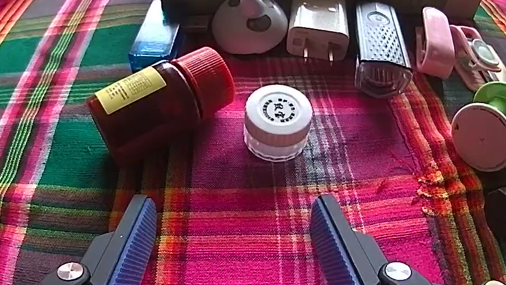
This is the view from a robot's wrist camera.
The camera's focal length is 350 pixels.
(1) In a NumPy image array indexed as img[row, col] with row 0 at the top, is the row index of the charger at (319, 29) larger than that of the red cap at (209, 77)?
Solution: No
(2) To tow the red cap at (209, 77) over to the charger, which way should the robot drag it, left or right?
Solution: Right
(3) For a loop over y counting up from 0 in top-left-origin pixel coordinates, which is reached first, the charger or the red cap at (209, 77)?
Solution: The charger
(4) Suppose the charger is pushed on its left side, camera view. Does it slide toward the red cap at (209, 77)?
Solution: No
